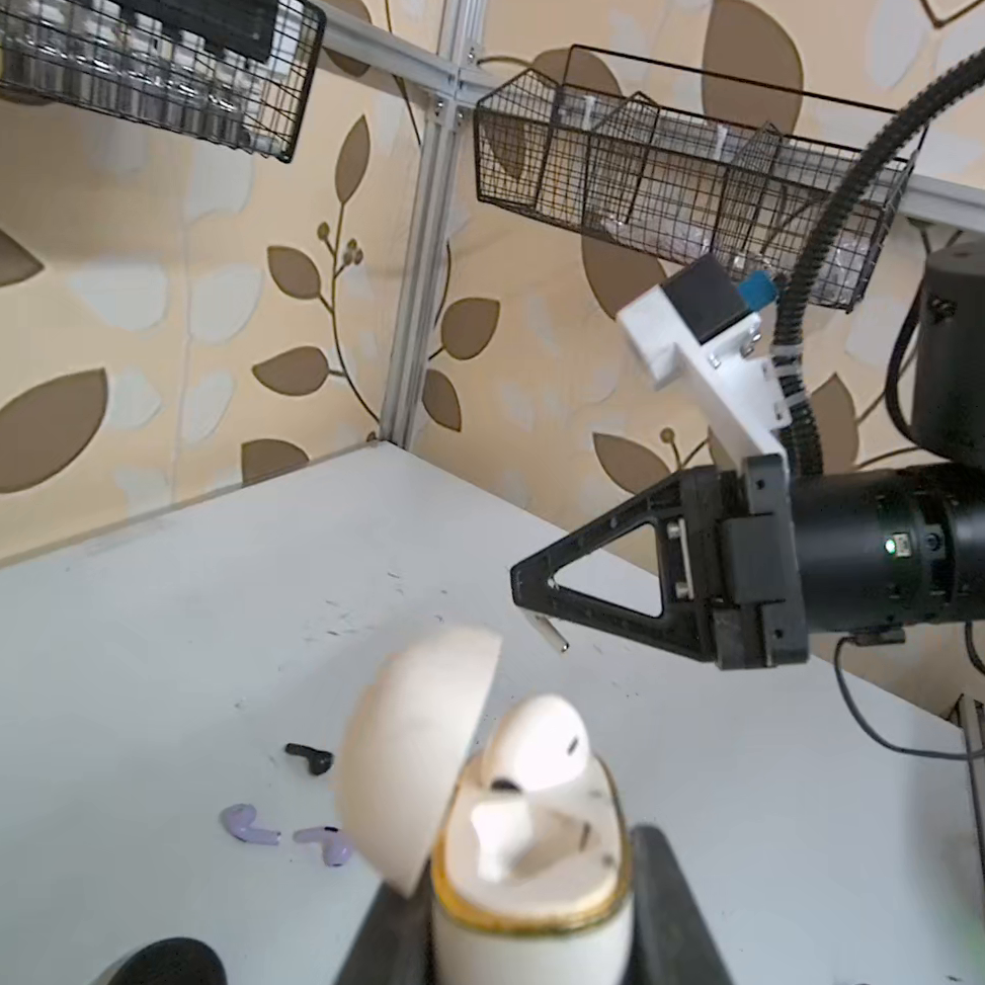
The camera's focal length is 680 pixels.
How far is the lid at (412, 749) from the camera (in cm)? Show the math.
Real size ≈ 1.5 cm
Opposite edges: (347, 725), (460, 768)
Size in pixels = √((460 - 347)² + (768 - 725)²) = 121 px
Depth = focal length · real size / size in pixels = 680 · 1.5 / 121 = 8.4 cm
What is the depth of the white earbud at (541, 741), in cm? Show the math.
Real size ≈ 1.3 cm
Opposite edges: (484, 751), (586, 734)
Size in pixels = √((586 - 484)² + (751 - 734)²) = 103 px
Depth = focal length · real size / size in pixels = 680 · 1.3 / 103 = 8.6 cm
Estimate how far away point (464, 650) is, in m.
0.089
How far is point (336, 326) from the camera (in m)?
0.781
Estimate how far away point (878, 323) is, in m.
0.653
